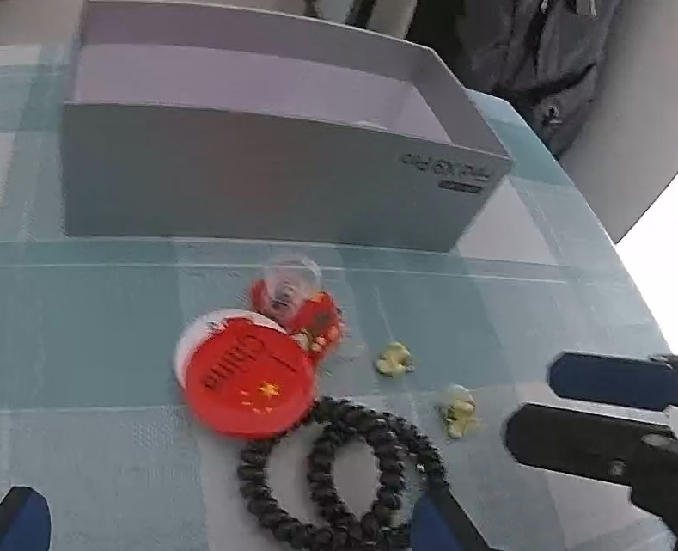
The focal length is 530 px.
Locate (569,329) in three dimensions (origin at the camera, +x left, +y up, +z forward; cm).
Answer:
(-12.4, -2.4, 26.3)

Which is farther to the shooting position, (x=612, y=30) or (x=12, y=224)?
(x=612, y=30)

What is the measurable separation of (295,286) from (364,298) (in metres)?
0.039

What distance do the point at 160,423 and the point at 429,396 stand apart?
0.339ft

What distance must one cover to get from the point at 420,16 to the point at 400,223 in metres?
0.521

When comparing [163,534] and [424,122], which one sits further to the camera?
[424,122]

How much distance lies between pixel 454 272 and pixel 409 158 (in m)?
0.072

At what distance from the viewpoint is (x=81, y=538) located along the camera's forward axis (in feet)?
0.402

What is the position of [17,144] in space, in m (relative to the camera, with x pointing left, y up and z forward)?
(0.145, 0.067, 0.210)

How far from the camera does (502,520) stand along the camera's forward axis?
0.179 metres

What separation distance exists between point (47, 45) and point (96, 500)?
27.6cm

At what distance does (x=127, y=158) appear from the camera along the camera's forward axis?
0.169 metres

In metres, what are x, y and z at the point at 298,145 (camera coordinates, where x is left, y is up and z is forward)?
(0.013, 0.047, 0.186)

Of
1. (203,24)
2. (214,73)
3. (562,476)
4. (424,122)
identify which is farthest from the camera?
(424,122)

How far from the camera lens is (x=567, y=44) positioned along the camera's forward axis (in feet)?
1.593

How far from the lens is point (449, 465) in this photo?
18.6 cm

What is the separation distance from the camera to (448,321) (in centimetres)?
23.2

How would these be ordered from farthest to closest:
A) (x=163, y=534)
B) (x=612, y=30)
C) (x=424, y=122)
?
(x=612, y=30) → (x=424, y=122) → (x=163, y=534)

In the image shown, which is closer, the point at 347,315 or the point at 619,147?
the point at 347,315

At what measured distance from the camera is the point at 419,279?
0.796ft

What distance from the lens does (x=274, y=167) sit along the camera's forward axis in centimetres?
19.2

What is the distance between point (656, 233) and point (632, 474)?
0.494m

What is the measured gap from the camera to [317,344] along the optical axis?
0.180m
